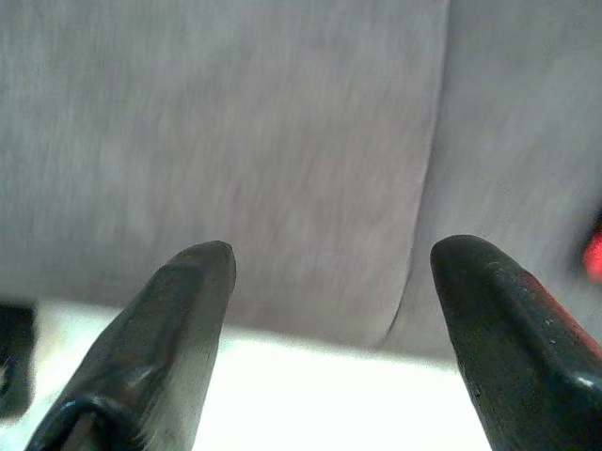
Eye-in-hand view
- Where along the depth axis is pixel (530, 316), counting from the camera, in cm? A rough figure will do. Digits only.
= 6
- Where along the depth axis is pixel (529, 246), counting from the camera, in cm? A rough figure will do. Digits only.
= 28
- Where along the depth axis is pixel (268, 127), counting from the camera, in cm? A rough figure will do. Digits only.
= 24
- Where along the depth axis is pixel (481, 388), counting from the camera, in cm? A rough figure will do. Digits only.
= 7
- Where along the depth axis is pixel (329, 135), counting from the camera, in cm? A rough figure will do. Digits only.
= 25
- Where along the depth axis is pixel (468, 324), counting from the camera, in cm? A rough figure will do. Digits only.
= 8
